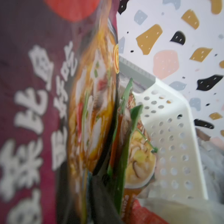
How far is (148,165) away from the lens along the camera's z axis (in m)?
0.191

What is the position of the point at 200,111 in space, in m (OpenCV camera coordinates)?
(0.209, -0.001, 0.364)

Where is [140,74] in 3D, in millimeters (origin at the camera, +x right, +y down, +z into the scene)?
(37, -50, 192)

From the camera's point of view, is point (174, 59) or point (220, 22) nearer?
point (220, 22)

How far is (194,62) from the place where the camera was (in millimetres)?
290

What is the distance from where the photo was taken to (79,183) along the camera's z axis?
0.066 metres

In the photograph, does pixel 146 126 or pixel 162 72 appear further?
pixel 162 72

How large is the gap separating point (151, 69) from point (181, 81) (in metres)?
0.069

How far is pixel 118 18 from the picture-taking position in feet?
0.860

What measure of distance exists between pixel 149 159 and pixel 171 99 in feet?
0.303

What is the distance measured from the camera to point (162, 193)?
18.2 cm

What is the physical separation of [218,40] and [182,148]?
0.191 metres

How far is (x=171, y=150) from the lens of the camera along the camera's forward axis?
20.2cm

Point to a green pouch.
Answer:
(119,164)

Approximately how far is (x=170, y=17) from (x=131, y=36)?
0.068 m

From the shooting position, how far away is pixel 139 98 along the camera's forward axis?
22.4cm

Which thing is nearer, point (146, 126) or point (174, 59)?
point (146, 126)

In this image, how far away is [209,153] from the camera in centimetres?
35.3
